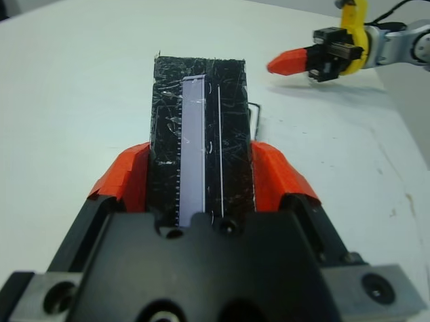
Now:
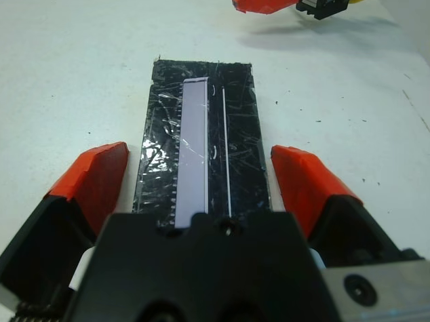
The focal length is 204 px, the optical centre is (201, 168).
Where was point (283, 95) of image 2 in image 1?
[286, 117]
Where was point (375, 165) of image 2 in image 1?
[334, 158]
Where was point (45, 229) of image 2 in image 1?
on the gripper
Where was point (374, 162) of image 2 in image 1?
[333, 156]
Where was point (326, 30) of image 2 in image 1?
[328, 91]
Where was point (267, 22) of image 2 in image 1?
[289, 82]
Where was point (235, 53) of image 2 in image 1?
[264, 94]
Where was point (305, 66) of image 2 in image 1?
[306, 106]
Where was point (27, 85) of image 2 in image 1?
hidden
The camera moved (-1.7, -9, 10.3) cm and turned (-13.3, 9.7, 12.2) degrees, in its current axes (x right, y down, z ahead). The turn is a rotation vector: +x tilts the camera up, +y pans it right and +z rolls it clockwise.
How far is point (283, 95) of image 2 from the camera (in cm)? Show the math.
In image 1: (286, 117)
Lens distortion: small
With the camera's turn undone = (286, 117) rotated by (13.3, -9.7, -12.2) degrees = (236, 52)
Shift in x = 236 - 283 = -47 px
Pixels from centre = 236 - 201 = 35 px
Depth = (focal length * move right - pixels from centre * move ahead) / shift = (204 * (-1.7) - 35 * 10.3) / (-47) = (-346.8 - 360.5) / (-47) = -707.3 / (-47) = 15.0 cm
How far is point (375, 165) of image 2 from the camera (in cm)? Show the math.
In image 1: (334, 158)
Lens distortion: small
With the camera's turn undone = (334, 158) rotated by (13.3, -9.7, -12.2) degrees = (285, 89)
Shift in x = 285 - 375 = -90 px
Pixels from centre = 285 - 201 = 84 px
Depth = (focal length * move right - pixels from centre * move ahead) / shift = (204 * (-1.7) - 84 * 10.3) / (-90) = (-346.8 - 865.2) / (-90) = -1212 / (-90) = 13.5 cm
